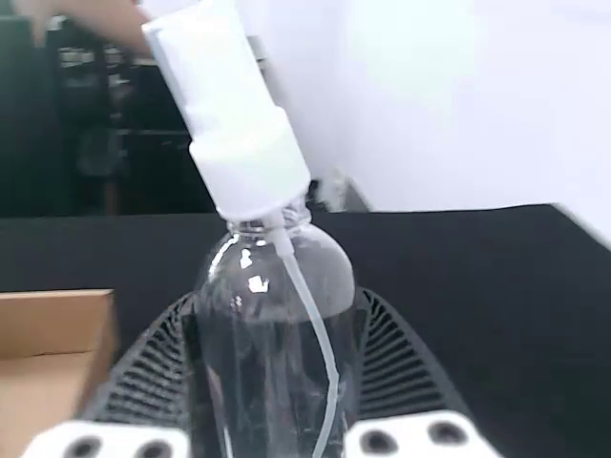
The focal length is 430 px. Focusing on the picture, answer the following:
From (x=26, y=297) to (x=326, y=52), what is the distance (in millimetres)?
1412

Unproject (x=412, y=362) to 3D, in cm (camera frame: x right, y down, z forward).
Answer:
(2.5, 3.0, 9.5)

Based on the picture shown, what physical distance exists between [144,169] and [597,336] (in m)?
1.50

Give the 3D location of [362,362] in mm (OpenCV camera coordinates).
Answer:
(14, 31, 99)

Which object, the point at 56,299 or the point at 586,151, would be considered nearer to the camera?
the point at 56,299

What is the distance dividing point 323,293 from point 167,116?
154.7 centimetres

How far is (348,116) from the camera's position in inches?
54.57

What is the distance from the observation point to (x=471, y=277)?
40.7cm

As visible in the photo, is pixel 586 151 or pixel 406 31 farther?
pixel 406 31

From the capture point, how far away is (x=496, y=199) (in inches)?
28.09

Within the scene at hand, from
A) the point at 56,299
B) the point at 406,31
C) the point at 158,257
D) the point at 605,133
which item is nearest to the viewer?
the point at 56,299

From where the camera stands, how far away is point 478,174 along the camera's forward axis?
0.76 metres

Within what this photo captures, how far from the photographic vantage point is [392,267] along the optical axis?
41.2cm

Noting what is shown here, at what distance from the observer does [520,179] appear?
656 mm

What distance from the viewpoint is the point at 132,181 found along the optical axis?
4.872 ft

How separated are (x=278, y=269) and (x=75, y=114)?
1220 millimetres

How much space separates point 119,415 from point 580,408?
0.32 metres

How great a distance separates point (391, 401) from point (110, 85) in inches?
48.41

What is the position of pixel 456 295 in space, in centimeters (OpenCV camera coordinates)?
(13.9, 6.3, 38.2)

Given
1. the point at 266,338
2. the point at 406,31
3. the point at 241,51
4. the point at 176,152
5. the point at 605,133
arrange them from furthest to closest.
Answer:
the point at 176,152, the point at 406,31, the point at 605,133, the point at 266,338, the point at 241,51

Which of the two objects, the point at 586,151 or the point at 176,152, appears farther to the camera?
the point at 176,152

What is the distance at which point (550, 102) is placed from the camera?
23.01 inches

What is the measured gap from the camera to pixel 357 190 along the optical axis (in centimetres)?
136.3
